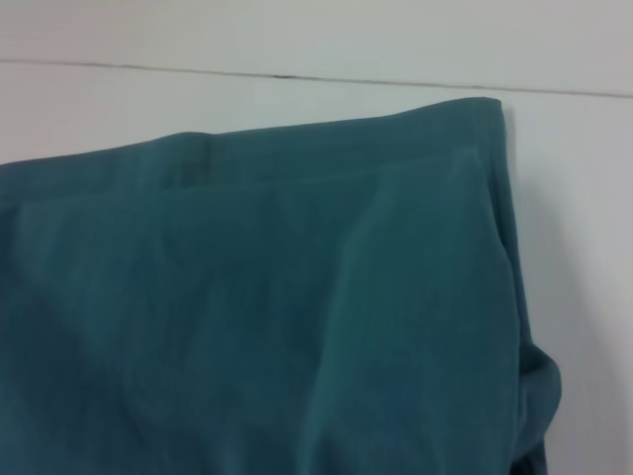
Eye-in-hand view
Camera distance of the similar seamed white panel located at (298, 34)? 39.2 cm
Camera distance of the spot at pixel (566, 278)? 26.1 cm
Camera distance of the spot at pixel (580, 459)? 22.2 cm
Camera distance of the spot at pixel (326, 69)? 36.7 cm
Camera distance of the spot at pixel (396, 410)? 23.5 cm
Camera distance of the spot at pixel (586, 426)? 22.8 cm
